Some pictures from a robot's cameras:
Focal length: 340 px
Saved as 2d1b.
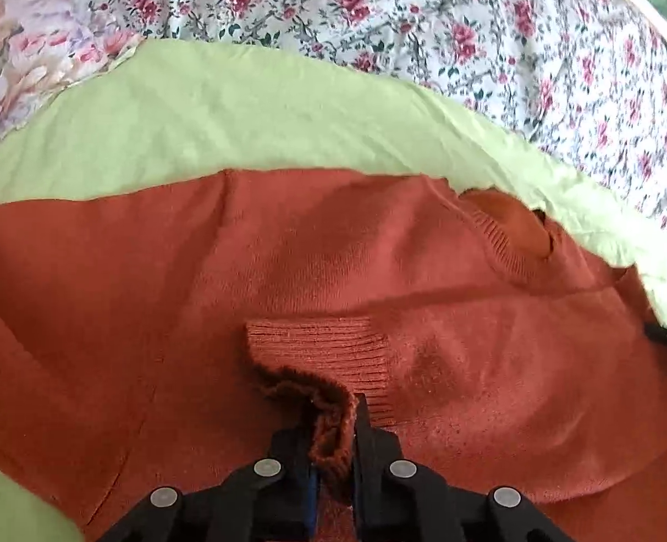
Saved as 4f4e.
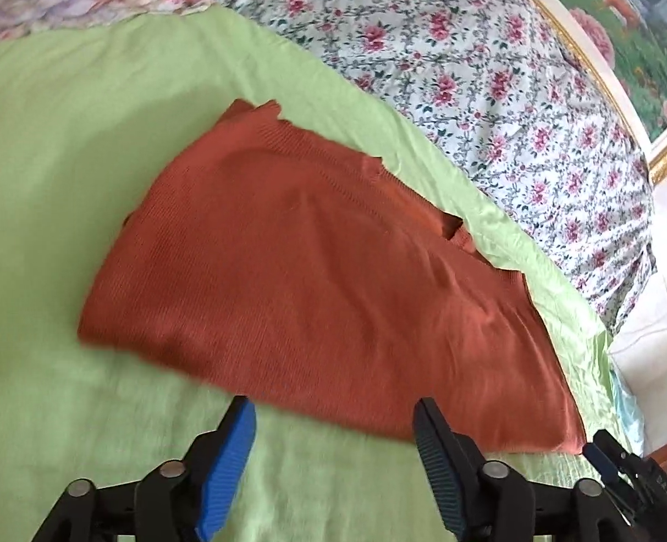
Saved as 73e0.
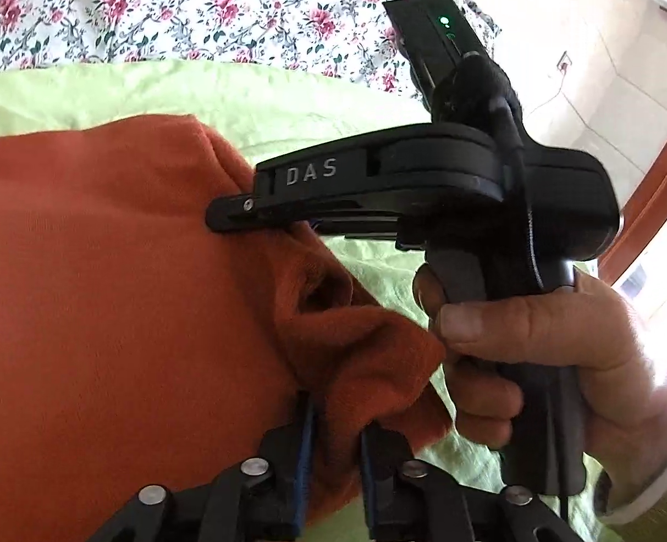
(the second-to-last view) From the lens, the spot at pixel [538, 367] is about 34.8 centimetres away.
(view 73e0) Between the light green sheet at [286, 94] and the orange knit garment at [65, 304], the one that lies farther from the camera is the light green sheet.
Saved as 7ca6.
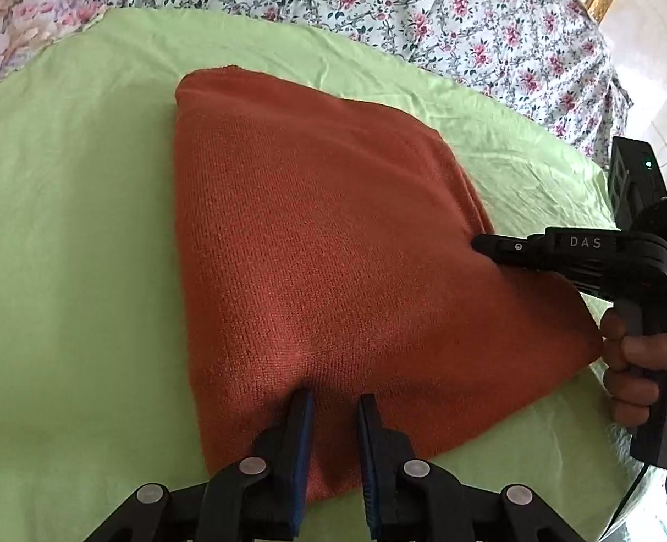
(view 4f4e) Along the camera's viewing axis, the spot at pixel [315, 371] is 16.8 centimetres out.
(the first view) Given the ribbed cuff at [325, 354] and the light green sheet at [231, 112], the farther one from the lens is the light green sheet.
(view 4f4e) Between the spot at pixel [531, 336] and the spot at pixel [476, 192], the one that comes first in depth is the spot at pixel [531, 336].
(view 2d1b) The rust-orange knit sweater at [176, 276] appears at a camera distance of 13.8 centimetres.
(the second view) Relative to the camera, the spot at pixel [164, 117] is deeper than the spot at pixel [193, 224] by 6.9 centimetres.
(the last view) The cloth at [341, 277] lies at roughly 13.9 centimetres from the camera.
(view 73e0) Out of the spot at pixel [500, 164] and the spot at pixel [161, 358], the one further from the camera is the spot at pixel [161, 358].
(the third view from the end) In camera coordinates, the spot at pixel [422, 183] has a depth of 46.3 centimetres.
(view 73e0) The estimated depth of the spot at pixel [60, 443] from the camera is 7.6 centimetres.
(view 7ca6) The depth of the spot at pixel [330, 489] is 10.0 centimetres.
